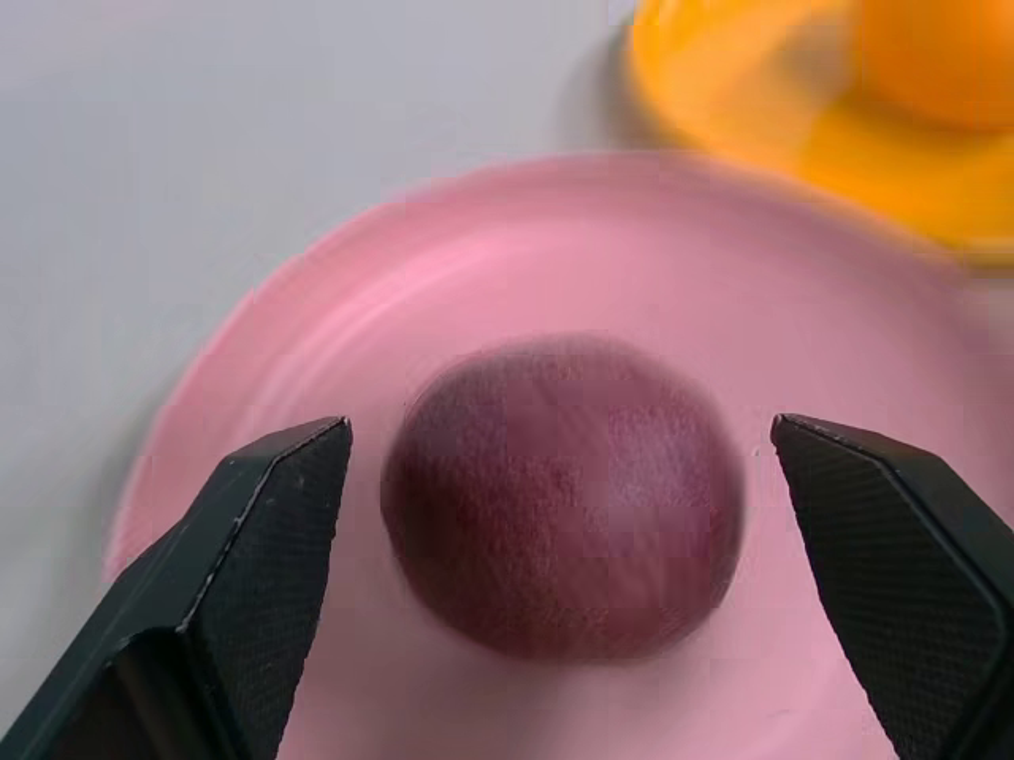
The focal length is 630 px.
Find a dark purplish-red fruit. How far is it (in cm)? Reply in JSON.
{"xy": [566, 496], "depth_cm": 9.2}
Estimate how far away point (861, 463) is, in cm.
8.0
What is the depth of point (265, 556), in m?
0.071
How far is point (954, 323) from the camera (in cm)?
15.9
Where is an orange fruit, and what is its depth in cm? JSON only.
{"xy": [949, 54], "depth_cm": 17.8}
